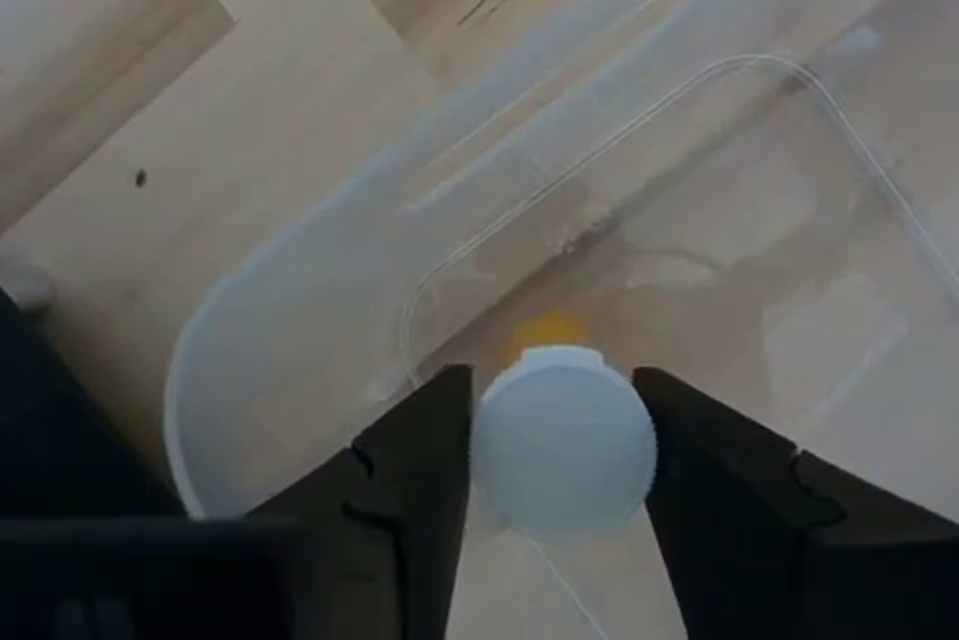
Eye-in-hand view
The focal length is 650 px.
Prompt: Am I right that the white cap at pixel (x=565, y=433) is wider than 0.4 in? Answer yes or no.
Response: Yes.

